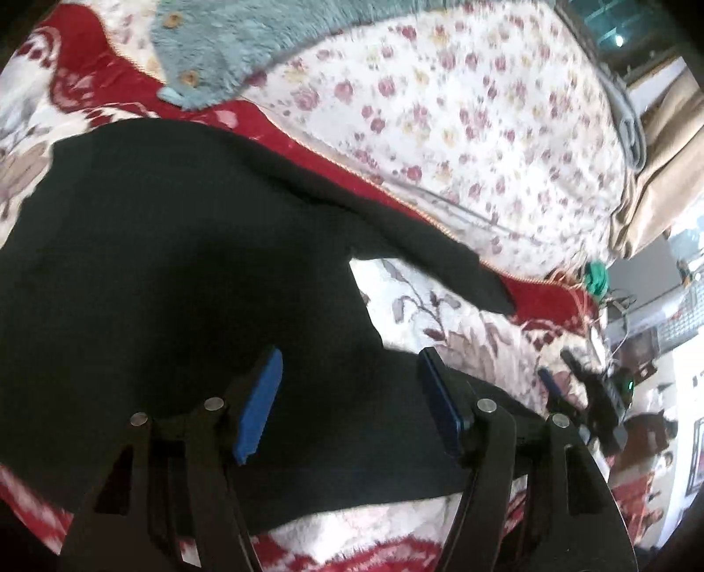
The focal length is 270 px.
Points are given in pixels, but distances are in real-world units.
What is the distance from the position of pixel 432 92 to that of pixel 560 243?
469mm

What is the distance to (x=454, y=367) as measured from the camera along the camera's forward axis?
0.835ft

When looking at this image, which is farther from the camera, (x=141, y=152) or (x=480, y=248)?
(x=480, y=248)

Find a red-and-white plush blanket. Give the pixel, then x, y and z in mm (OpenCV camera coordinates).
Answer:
(466, 334), at (137, 54, 291)

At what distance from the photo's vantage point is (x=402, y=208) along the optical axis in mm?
388

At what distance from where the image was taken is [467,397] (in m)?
0.082

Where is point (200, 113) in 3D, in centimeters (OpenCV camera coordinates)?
(-16.8, -19.9, 22.7)

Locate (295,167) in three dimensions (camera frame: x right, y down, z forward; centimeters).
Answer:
(-4.4, -9.9, 20.4)

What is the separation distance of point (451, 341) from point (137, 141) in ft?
1.139

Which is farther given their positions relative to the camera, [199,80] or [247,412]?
[199,80]

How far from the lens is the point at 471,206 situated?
41.1cm

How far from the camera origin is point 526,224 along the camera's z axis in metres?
0.458

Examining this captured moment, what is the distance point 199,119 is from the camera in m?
0.204

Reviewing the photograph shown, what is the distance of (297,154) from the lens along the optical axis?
309 mm

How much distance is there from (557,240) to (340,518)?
2.216ft

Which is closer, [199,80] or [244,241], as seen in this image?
[244,241]

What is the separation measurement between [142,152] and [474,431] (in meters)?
0.248

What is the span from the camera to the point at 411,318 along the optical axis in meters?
0.255
